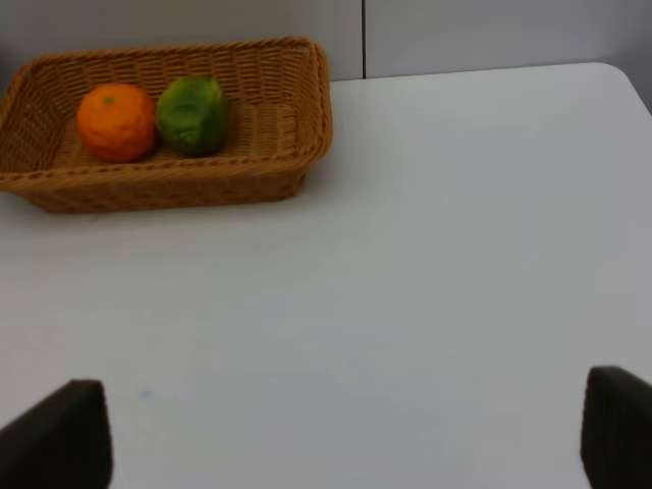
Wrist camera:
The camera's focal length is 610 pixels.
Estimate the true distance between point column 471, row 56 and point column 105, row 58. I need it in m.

0.373 m

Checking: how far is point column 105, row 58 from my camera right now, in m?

0.608 m

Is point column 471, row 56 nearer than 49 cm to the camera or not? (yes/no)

No

